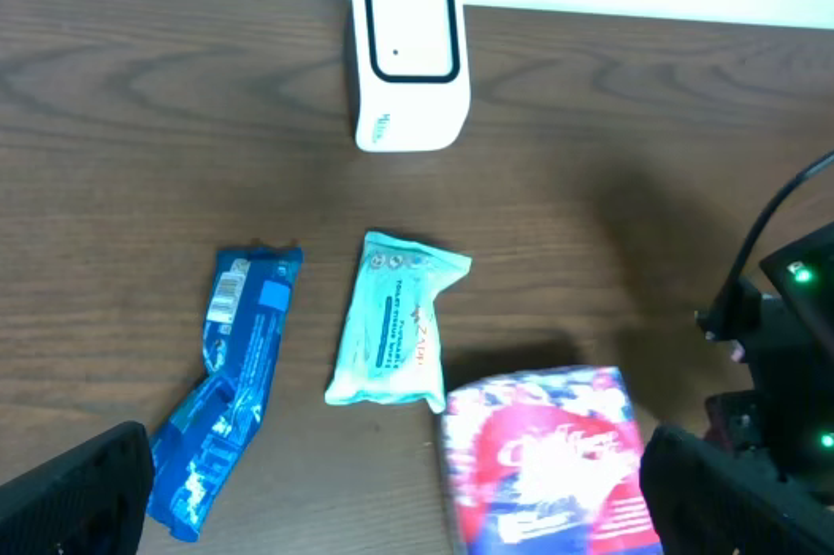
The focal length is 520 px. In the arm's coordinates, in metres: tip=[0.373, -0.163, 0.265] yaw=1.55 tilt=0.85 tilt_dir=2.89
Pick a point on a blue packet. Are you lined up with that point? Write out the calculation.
Blue packet: at (208, 430)
Going straight down, the gripper lands at: (286, 463)
Gap right in the picture: about -0.050 m
Gap up in the picture: about 0.018 m
Picture right, in the arm's axes = (cos(yaw), sin(yaw)) = (cos(1.55), sin(1.55)) = (0.021, 1.000)
Picture up, in the arm's axes = (-sin(yaw), cos(yaw)) = (-1.000, 0.021)
Move = gap right * picture right + gap up * picture up = -0.050 * (0.021, 1.000) + 0.018 * (-1.000, 0.021) = (-0.019, -0.050) m
New position = tip + move = (0.373, -0.163) + (-0.019, -0.050) = (0.354, -0.213) m
Distance to move = sqrt((-0.019)^2 + (-0.050)^2) = 0.053 m
Lined up (within 0.02 m)? 0.053 >= 0.02, so no
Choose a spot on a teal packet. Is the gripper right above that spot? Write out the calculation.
Teal packet: at (387, 370)
Going straight down, the gripper lands at: (286, 463)
Gap right in the picture: about 0.059 m
Gap up in the picture: about 0.059 m
Picture right, in the arm's axes = (cos(yaw), sin(yaw)) = (cos(1.55), sin(1.55)) = (0.021, 1.000)
Picture up, in the arm's axes = (-sin(yaw), cos(yaw)) = (-1.000, 0.021)
Move = gap right * picture right + gap up * picture up = 0.059 * (0.021, 1.000) + 0.059 * (-1.000, 0.021) = (-0.058, 0.060) m
New position = tip + move = (0.373, -0.163) + (-0.058, 0.060) = (0.315, -0.103) m
Distance to move = sqrt((-0.058)^2 + 0.060^2) = 0.083 m
Lined up (within 0.02 m)? 0.083 >= 0.02, so no
